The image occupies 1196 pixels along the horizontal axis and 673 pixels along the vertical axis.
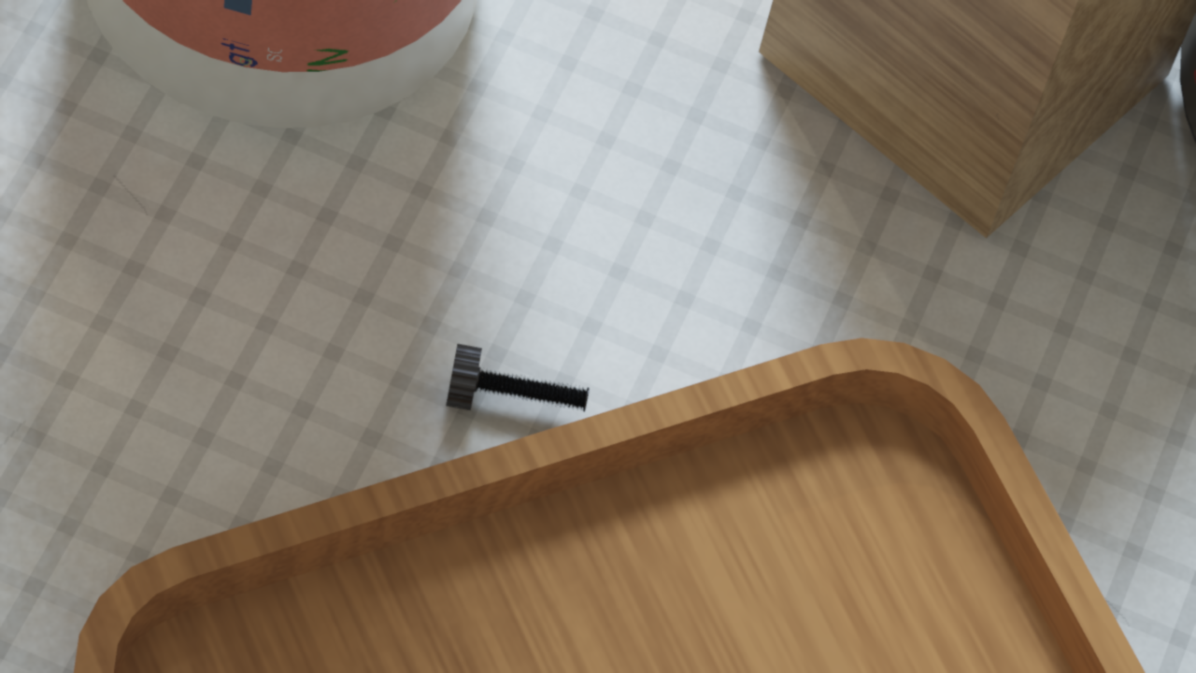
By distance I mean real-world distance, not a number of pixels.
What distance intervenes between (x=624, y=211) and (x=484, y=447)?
0.049 m

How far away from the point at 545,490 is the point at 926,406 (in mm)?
60

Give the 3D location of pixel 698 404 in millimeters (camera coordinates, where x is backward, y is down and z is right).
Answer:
(-578, 10, 15)

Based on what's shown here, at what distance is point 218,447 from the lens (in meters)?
0.578

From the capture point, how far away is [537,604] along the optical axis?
1.861 feet

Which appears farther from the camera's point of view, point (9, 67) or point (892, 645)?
point (9, 67)

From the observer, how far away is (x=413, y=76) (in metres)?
0.613

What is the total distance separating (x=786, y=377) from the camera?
582mm

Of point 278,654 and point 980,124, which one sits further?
point 980,124

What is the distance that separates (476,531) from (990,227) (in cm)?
10.0

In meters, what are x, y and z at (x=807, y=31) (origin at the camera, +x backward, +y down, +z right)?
(-0.616, -0.048, 0.033)

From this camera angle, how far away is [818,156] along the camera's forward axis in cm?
62.1

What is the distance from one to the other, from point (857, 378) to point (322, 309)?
0.269 feet

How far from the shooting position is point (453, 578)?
22.35 inches

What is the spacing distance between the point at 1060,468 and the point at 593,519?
0.244ft

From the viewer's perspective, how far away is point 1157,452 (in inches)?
23.58

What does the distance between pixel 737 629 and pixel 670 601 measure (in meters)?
0.011

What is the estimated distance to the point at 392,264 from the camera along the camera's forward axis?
1.966 feet

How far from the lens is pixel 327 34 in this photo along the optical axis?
1.937 feet

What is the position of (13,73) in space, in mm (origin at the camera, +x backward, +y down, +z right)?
(-609, -41, -91)
